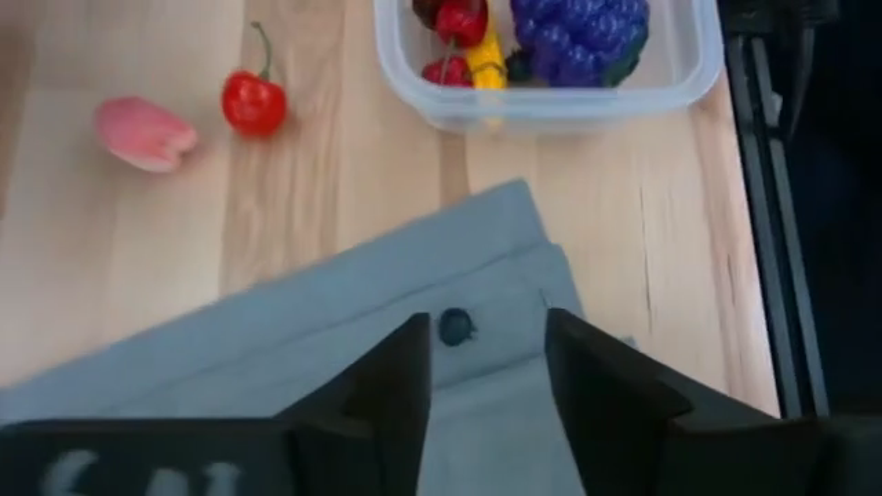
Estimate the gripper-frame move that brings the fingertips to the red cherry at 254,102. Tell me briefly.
Roughly 0.087m to the left, 0.051m up and 0.091m forward.
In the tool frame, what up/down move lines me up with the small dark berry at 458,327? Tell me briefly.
You'd move 0.034m down.
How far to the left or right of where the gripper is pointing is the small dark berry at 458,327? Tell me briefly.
0.005m to the left, roughly.
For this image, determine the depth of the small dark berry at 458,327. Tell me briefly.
About 0.179m from the camera.
